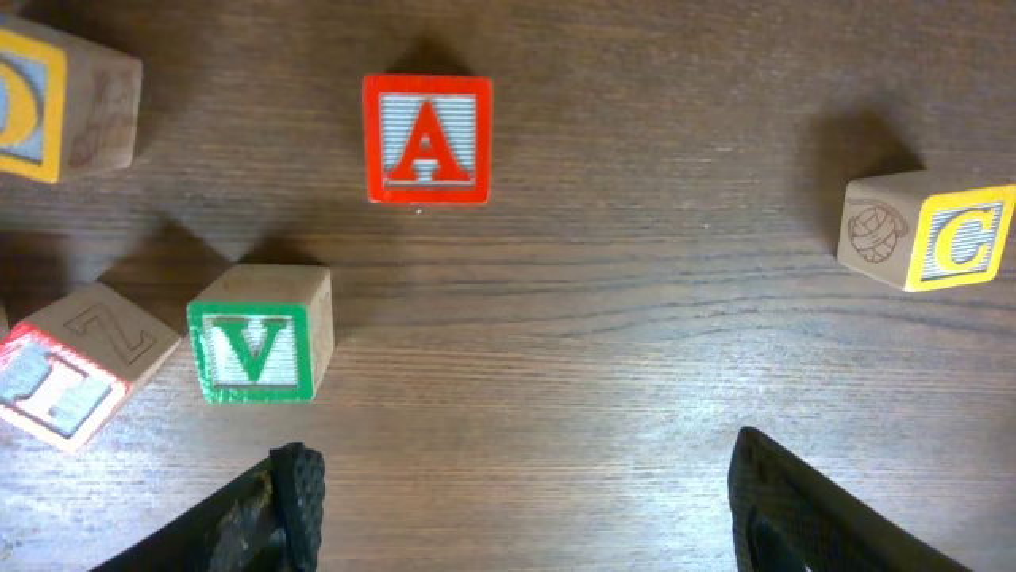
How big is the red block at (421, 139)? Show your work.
Physical size: about 3.0 cm
Opposite edges: (365, 139), (491, 139)
Size in the image = 491 - 365 = 126 px
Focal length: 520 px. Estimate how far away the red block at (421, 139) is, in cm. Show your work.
Distance = focal length * physical size / size in the image = 520 * 3.0 / 126 = 12.4 cm
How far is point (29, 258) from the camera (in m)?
0.151
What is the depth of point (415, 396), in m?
0.183
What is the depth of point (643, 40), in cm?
15.0
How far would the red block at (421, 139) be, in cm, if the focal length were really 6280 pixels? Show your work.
Distance = focal length * physical size / size in the image = 6280 * 3.0 / 126 = 149.5 cm
